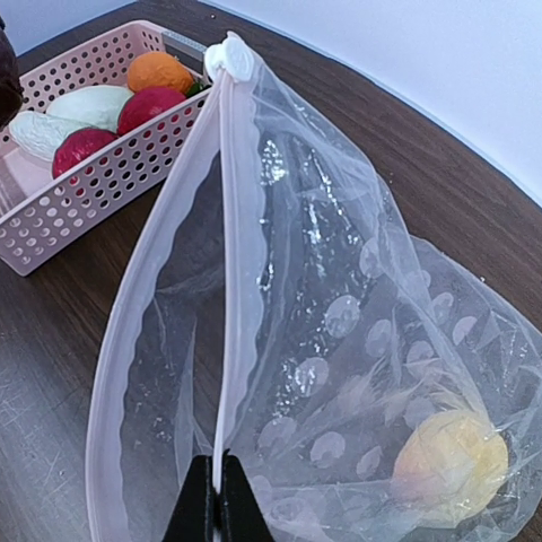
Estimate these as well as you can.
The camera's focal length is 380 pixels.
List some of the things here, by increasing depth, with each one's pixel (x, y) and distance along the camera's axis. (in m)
white vegetable: [455, 462]; 0.220 m
red fruit: [81, 143]; 0.318 m
red fruit: [147, 104]; 0.335 m
white vegetable: [40, 134]; 0.358 m
orange fruit: [154, 68]; 0.373 m
white vegetable: [101, 106]; 0.379 m

